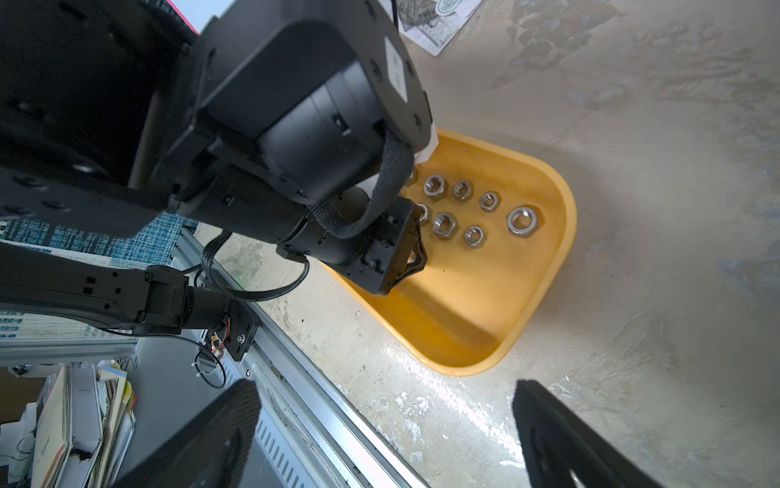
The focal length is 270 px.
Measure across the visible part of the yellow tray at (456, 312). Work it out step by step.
True size ≈ 16.6 cm
Edges: (397, 339), (536, 159)
Size in the image = sqrt((536 - 397)^2 + (339 - 159)^2) = 227 px
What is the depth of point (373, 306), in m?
0.250
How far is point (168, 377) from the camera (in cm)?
54.6
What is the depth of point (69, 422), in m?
0.568
